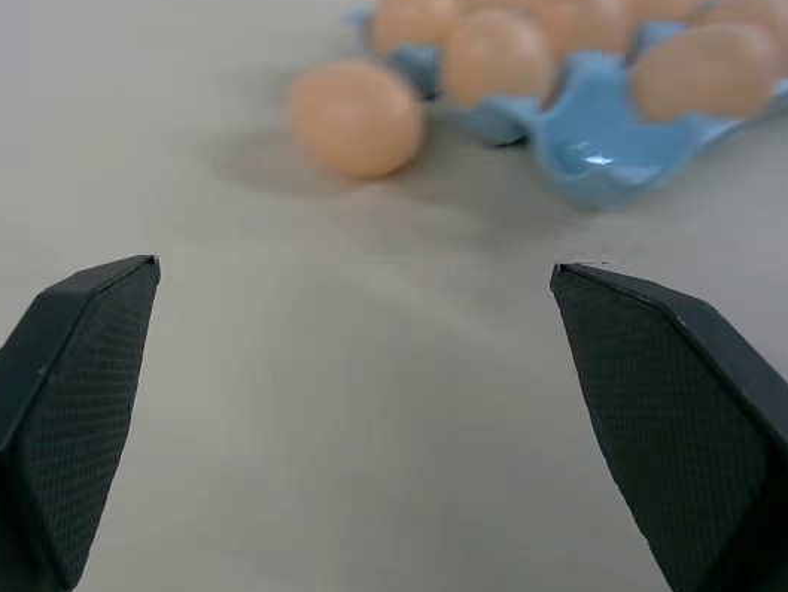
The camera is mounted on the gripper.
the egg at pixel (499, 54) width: 0.04 m
